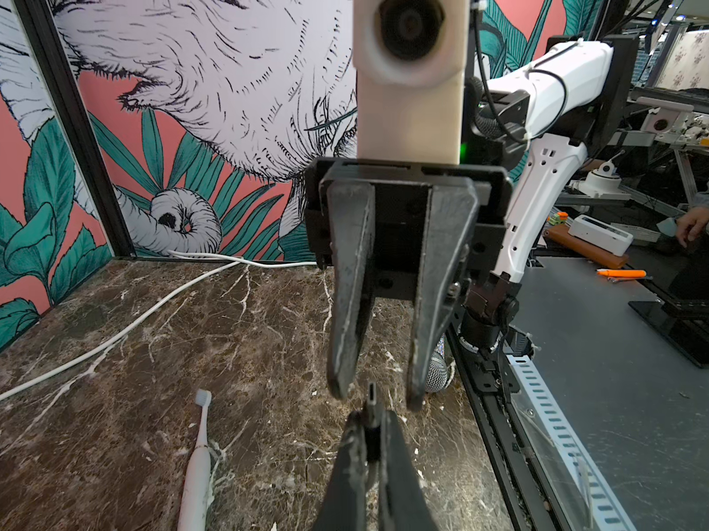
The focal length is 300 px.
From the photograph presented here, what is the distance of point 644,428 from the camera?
0.403 metres

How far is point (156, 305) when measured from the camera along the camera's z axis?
570 millimetres

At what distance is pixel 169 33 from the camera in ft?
1.859

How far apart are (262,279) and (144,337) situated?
0.222 meters

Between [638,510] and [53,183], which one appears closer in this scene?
[638,510]

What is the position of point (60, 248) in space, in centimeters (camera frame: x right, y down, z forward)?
(-57.6, -3.2, 63.0)

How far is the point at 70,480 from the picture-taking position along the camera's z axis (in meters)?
0.359

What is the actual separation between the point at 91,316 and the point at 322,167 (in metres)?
0.628

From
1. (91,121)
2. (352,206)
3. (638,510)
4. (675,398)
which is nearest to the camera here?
(352,206)

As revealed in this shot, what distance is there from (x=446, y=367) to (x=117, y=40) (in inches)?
31.40

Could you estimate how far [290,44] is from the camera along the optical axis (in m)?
0.565

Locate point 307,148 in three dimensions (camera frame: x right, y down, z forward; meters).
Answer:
(-0.101, -0.242, 0.659)

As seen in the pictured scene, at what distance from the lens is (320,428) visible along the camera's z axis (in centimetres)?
40.6

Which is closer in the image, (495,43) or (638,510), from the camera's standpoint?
(638,510)

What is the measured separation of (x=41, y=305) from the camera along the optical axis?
59.7 centimetres

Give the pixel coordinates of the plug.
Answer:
(371,394)

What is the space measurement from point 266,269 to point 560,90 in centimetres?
60.6

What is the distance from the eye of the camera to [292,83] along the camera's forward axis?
599mm
